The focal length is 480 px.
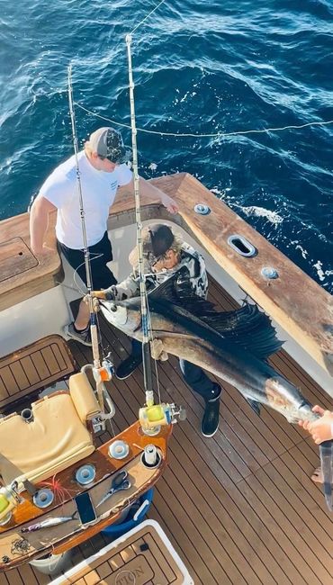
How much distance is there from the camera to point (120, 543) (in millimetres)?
3154

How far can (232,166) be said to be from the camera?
27.7 feet

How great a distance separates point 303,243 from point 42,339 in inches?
174

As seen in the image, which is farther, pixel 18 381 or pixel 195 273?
pixel 18 381

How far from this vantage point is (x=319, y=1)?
40.3 feet

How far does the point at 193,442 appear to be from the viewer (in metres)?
4.21

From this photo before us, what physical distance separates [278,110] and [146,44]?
391 centimetres

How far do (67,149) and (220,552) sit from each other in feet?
23.6

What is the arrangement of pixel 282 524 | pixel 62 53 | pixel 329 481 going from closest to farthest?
pixel 329 481 < pixel 282 524 < pixel 62 53

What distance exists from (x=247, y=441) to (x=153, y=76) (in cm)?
847

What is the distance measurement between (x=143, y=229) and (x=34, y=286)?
48.9 inches

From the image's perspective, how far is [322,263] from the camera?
6969 millimetres

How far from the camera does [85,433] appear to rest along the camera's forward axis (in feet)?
10.7

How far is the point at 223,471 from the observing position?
13.3ft

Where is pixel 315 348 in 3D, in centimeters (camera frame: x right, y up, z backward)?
(112, -42, -362)

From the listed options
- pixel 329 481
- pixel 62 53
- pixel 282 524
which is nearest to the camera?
pixel 329 481

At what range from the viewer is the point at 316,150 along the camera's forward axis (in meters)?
8.62

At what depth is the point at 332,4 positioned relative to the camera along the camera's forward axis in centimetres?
1226

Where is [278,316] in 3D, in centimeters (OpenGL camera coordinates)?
(89, -19, -382)

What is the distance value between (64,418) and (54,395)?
0.24 meters

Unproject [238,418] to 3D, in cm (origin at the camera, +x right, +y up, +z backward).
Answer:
(66, -115, -439)

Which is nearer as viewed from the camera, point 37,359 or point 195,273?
point 195,273
